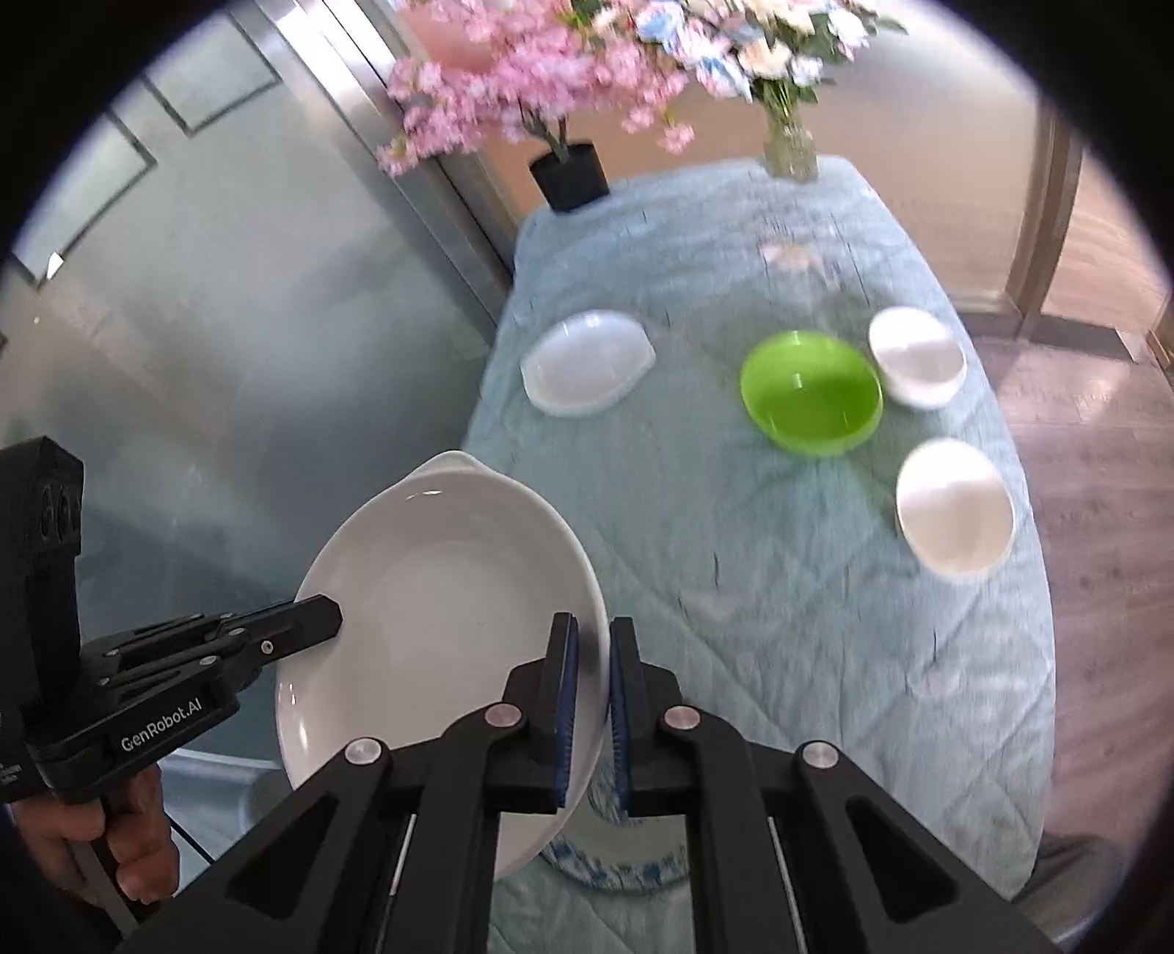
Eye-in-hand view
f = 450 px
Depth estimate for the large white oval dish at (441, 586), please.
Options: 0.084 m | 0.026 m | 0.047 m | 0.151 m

0.151 m

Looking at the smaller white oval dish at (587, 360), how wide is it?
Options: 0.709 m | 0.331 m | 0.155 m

0.155 m

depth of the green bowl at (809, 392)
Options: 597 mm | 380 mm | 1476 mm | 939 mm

380 mm

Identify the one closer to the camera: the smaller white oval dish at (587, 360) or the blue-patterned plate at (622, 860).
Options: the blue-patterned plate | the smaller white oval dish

the blue-patterned plate

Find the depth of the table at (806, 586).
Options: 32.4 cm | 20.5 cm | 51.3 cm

32.4 cm

